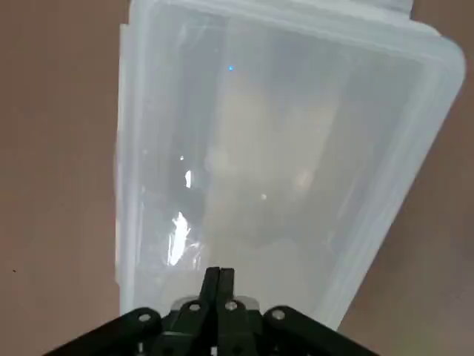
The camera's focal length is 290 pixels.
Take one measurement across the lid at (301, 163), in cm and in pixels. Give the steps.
Physical size ≈ 28.7 cm
Endpoints: (117, 149), (416, 172)
Size in the image = sqrt((416 - 117)^2 + (172 - 149)^2) = 300 px
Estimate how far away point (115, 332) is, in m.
0.095
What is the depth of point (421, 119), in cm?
25.4
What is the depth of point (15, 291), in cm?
36.2
